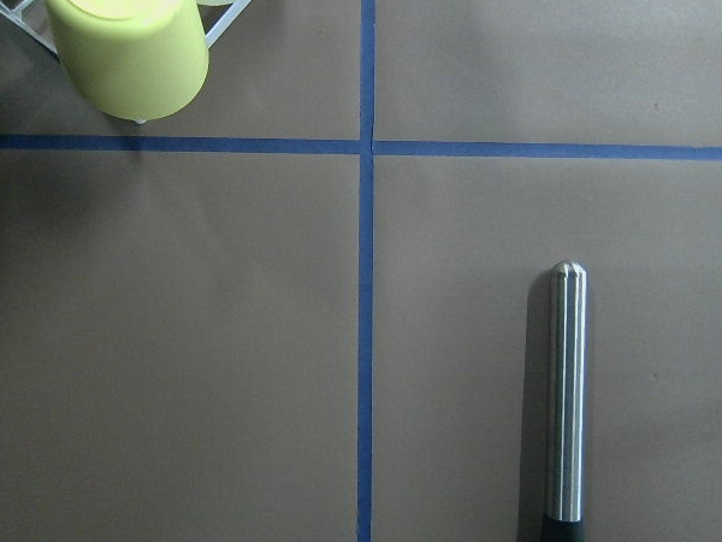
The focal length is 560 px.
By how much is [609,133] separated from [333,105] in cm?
19.4

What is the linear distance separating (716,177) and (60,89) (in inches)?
18.01

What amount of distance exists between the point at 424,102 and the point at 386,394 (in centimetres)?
20.3

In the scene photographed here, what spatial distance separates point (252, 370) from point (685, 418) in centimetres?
30.8

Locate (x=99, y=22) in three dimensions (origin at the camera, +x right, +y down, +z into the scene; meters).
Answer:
(-0.103, -0.098, 0.220)

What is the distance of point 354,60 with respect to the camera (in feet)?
1.256

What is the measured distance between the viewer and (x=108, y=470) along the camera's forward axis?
0.377m

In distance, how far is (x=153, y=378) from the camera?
1.239 ft

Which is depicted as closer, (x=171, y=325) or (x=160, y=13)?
(x=160, y=13)

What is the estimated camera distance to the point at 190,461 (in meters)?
0.380

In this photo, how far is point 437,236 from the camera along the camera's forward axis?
1.270 feet

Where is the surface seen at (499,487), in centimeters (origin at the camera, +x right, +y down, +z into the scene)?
(9.7, 15.1, 39.1)

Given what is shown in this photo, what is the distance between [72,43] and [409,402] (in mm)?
287

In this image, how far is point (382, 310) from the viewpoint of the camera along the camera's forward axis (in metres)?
0.386

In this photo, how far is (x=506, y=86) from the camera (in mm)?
388

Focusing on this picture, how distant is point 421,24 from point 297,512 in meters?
0.345

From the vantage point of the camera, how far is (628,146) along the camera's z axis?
394 mm

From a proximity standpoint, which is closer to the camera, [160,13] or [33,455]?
[160,13]

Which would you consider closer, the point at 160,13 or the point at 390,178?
the point at 160,13

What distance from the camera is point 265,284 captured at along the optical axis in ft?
1.251

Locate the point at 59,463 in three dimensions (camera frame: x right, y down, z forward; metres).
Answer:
(-0.202, 0.129, 0.375)
